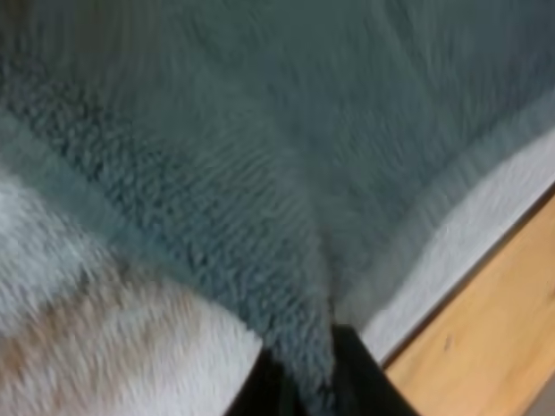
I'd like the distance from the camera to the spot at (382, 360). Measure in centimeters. 15.3 cm
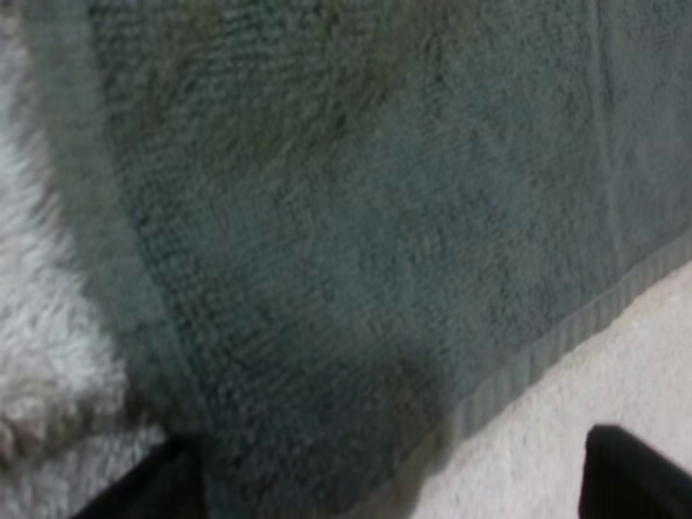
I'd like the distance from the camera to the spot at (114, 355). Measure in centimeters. 9.2 cm
